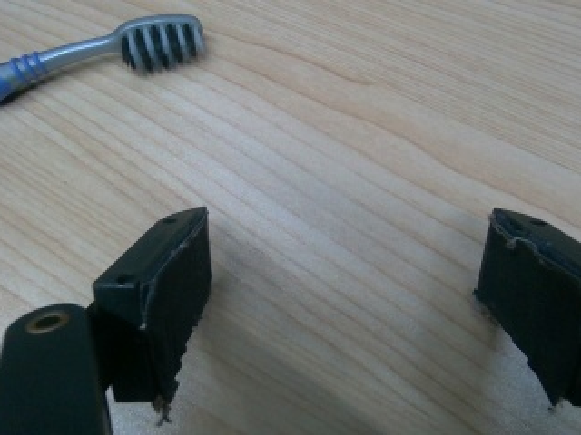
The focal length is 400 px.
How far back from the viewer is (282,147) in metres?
0.127

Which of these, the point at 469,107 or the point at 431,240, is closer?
the point at 431,240

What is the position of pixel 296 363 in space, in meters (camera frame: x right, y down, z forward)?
(0.002, 0.035, 0.096)

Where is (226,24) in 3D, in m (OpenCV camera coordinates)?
(-0.026, -0.077, 0.158)

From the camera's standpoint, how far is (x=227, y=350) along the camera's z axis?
9.8 cm

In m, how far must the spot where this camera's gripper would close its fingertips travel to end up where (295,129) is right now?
0.042

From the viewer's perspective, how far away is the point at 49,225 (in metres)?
0.117

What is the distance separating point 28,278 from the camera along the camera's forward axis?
10.9cm

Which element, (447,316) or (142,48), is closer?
(447,316)

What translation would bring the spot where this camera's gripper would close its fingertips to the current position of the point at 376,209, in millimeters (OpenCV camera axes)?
(12, -9, 3)

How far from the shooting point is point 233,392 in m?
0.093

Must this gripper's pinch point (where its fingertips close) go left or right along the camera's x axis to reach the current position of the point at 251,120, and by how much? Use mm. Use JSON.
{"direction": "left", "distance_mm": 26}

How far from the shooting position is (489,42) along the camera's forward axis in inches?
5.81

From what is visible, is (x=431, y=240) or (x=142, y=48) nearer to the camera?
(x=431, y=240)

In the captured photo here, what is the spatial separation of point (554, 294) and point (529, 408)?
0.134 feet

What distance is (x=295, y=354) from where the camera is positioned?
9.7 centimetres

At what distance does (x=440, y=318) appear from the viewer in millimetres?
99

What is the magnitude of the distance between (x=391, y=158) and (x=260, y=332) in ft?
0.217

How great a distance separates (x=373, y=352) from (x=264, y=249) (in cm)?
3.9

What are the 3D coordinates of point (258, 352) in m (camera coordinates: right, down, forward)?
(-0.008, 0.033, 0.097)

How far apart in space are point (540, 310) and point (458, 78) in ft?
0.322

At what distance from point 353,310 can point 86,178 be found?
0.090 meters

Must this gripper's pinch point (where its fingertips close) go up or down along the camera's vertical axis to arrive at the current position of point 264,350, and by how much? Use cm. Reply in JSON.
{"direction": "down", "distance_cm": 2.6}

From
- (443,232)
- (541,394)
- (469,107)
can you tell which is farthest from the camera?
(469,107)

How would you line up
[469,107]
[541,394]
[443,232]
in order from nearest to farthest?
[541,394] < [443,232] < [469,107]

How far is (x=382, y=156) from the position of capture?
12.4cm

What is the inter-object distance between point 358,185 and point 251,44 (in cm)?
7.4
